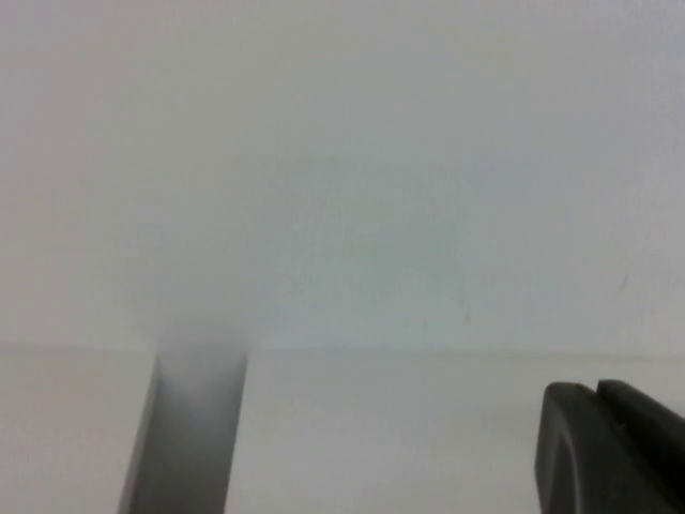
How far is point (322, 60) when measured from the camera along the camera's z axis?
0.501 metres

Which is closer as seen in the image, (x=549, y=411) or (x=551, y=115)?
(x=549, y=411)

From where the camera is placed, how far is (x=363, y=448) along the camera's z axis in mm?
543

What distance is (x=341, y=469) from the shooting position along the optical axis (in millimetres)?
518

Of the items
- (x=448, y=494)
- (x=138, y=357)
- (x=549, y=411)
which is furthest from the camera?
(x=138, y=357)

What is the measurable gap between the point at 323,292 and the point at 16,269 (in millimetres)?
268

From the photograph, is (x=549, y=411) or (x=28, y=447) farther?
(x=28, y=447)

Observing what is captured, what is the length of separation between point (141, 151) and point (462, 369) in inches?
14.56

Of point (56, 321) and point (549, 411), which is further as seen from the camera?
point (56, 321)

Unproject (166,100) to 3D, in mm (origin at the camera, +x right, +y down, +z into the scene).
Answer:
(-135, -130, 510)

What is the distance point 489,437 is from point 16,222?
1.456 feet

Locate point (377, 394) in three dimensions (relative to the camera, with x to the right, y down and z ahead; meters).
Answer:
(0.037, 0.122, 0.609)

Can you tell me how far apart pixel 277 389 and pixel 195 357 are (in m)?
0.086

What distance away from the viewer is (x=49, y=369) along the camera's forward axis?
2.031 ft

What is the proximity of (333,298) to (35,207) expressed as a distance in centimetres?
26.5

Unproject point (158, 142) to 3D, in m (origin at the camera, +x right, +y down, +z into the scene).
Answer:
(-0.145, -0.099, 0.525)

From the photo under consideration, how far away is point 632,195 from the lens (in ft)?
1.883

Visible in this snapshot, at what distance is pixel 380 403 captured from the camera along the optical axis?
598 mm

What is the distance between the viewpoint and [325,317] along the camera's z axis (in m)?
0.606

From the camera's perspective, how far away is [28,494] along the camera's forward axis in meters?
0.486

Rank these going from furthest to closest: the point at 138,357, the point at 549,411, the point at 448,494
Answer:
1. the point at 138,357
2. the point at 448,494
3. the point at 549,411

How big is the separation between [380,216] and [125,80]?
0.232 m

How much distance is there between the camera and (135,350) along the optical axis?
0.619m
